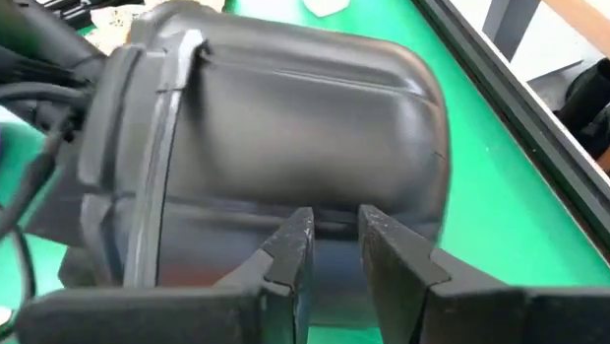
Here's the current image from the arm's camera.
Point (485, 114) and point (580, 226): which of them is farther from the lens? point (485, 114)
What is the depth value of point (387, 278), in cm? 8.1 cm
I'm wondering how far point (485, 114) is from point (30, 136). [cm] 49.5 cm
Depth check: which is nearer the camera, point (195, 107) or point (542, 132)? point (195, 107)
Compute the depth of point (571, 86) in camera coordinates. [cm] 108.3 cm
